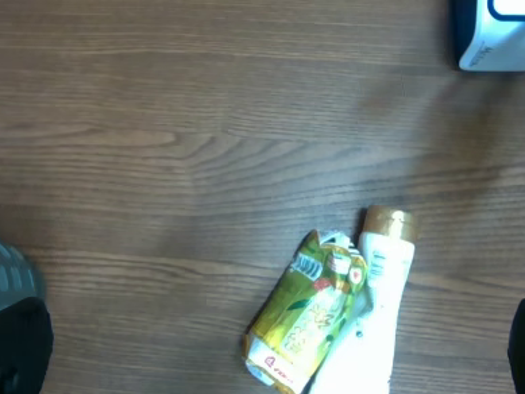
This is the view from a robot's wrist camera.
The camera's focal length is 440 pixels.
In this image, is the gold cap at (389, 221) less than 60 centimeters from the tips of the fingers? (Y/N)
Y.

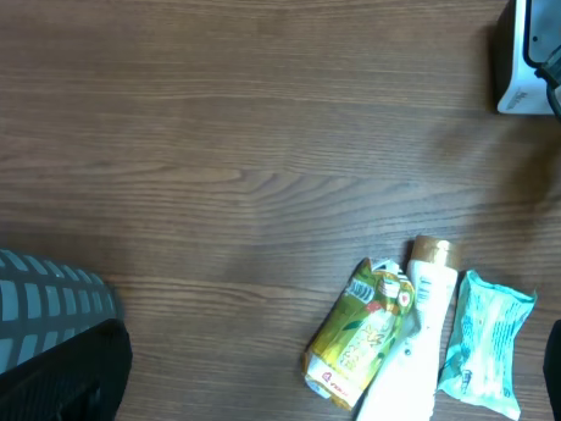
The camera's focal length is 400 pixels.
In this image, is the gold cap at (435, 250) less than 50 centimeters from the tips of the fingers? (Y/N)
Y.

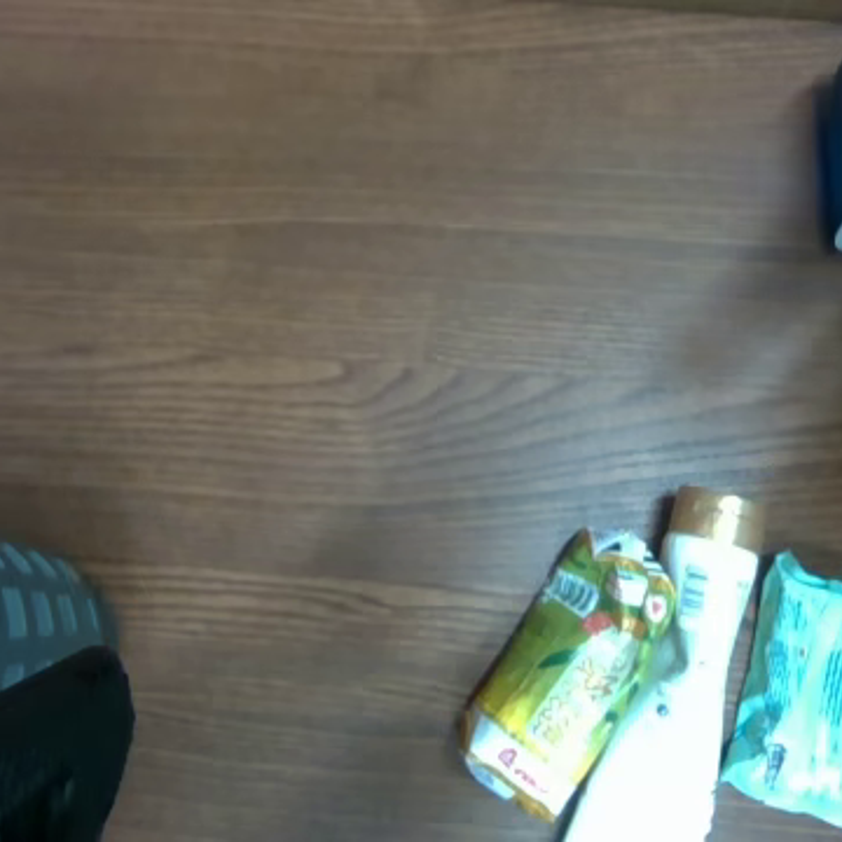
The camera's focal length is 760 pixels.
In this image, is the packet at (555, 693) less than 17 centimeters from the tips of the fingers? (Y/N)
N.

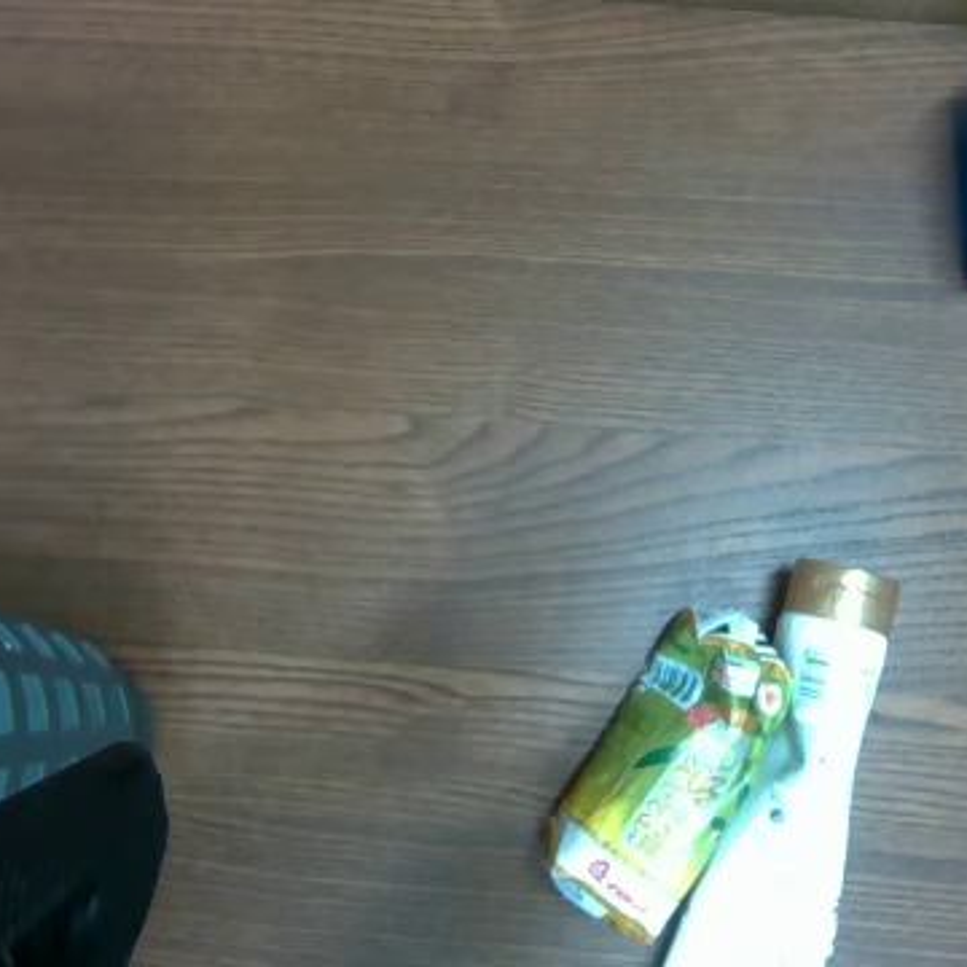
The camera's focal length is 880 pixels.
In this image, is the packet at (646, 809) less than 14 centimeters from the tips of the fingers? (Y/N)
N.

